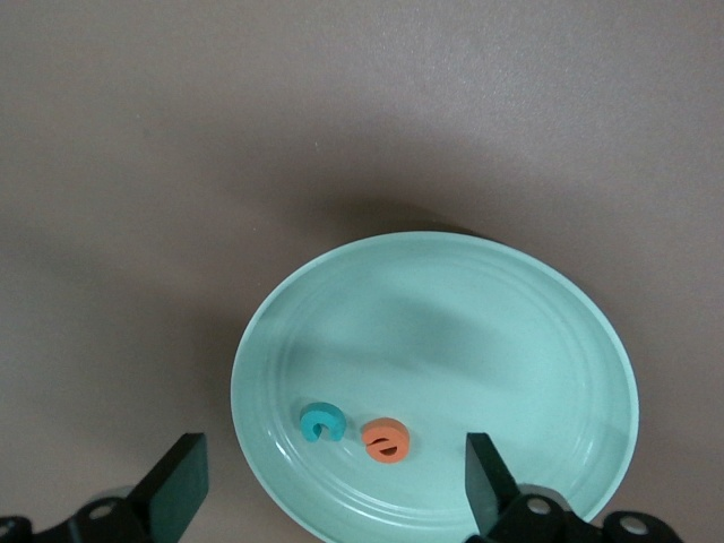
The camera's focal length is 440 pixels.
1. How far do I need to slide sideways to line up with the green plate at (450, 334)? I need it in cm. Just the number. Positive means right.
5.4
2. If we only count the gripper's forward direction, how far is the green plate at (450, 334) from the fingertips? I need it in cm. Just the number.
6.2
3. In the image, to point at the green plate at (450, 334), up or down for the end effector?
up
